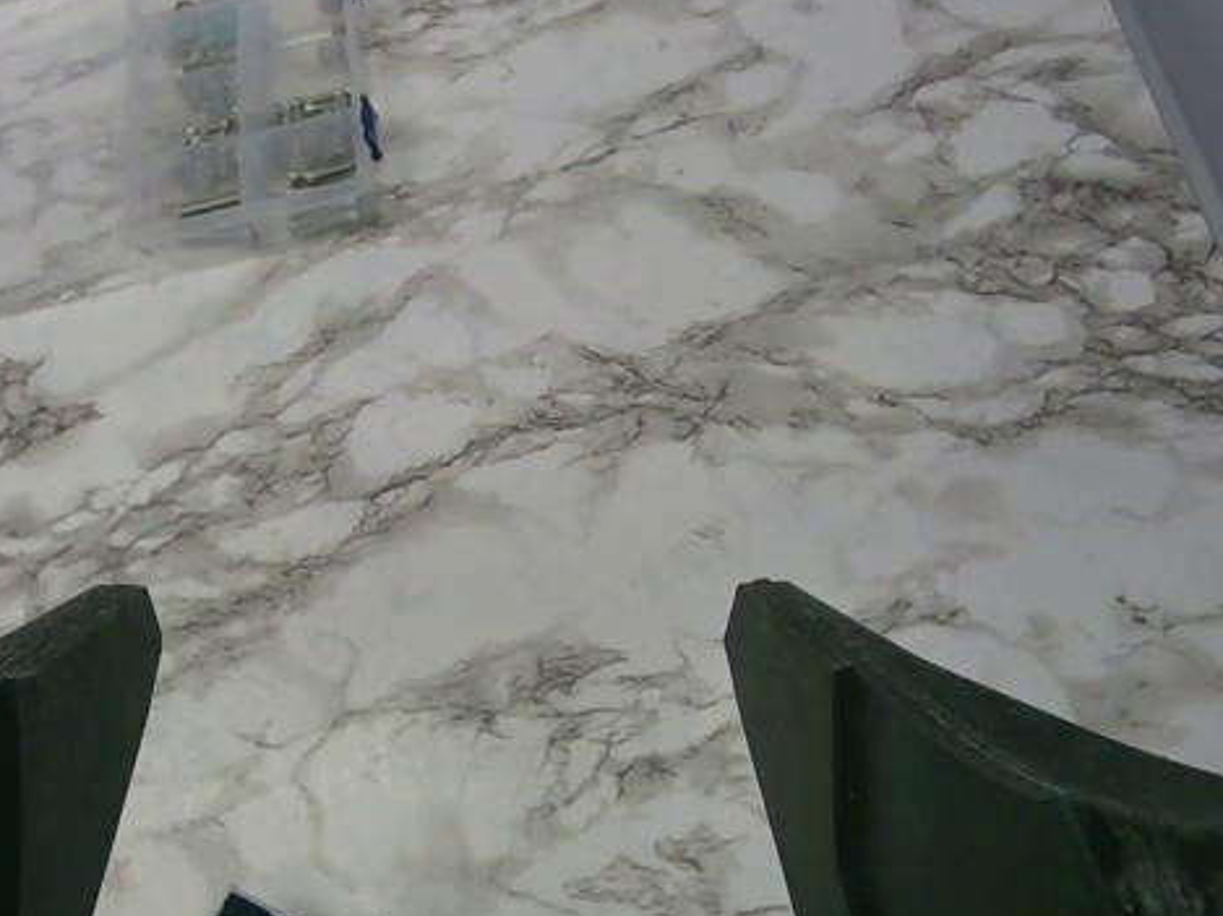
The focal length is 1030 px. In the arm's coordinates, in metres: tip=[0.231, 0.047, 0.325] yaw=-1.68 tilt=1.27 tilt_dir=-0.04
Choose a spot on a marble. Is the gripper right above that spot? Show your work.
Marble: at (791, 259)
Where the gripper would land: (631, 797)
Gap right in the image ≈ 0.096 m
Gap up in the image ≈ 0.248 m
Image right, in the arm's axes = (cos(yaw), sin(yaw)) = (cos(-1.68), sin(-1.68)) = (-0.109, -0.994)
Image up, in the arm's axes = (-sin(yaw), cos(yaw)) = (0.994, -0.109)
Move = gap right × image right + gap up × image up = 0.096 × (-0.109, -0.994) + 0.248 × (0.994, -0.109) = (0.236, -0.122) m
Goal = tip + move = (0.231, 0.047) + (0.236, -0.122) = (0.467, -0.075) m
Length of the move = √(0.236² + (-0.122)²) = 0.266 m
Lined up (within 0.02 m)? 0.266 ≥ 0.02, so no
